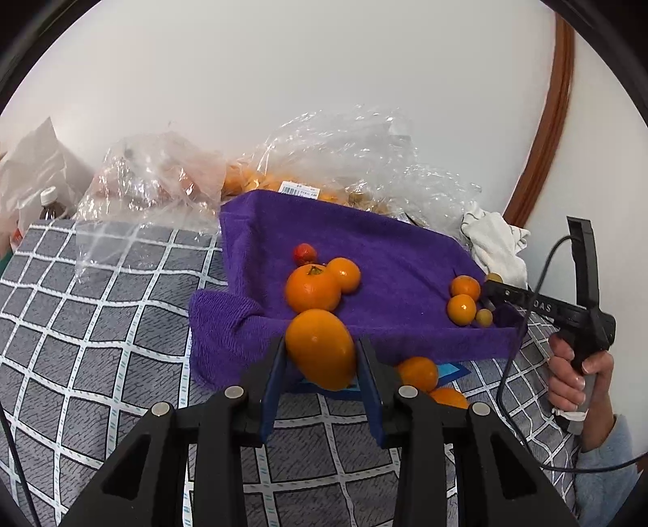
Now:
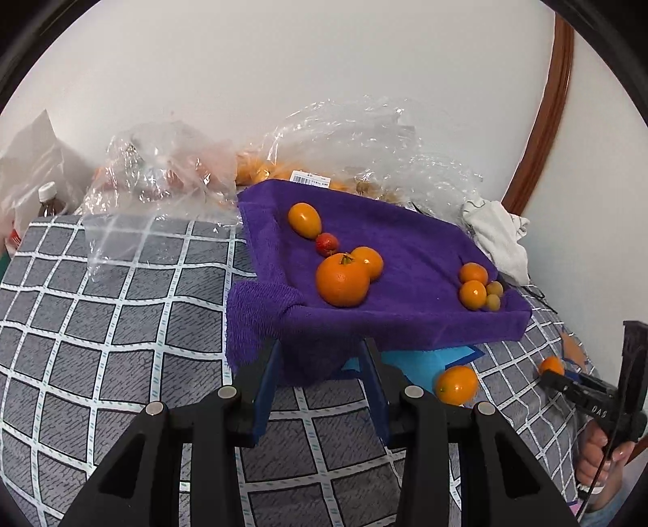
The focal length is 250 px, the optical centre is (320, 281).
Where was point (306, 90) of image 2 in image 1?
[299, 101]
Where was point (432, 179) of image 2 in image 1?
[429, 190]
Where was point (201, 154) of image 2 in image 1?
[188, 165]
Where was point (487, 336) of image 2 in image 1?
[475, 353]
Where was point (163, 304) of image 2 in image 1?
[137, 307]
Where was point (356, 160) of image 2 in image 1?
[349, 171]
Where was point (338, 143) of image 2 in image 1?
[330, 154]
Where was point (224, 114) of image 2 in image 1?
[218, 125]
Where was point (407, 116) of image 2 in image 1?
[402, 126]
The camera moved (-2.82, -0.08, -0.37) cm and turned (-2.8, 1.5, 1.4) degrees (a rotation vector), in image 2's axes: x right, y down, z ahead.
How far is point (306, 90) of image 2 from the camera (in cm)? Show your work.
Same point in image 1: (299, 101)
Lens distortion: too large to triangulate
Estimated depth: about 32.4 cm
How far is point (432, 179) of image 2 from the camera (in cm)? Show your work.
Same point in image 1: (429, 190)
Lens distortion: too large to triangulate
Estimated depth: about 41.9 cm
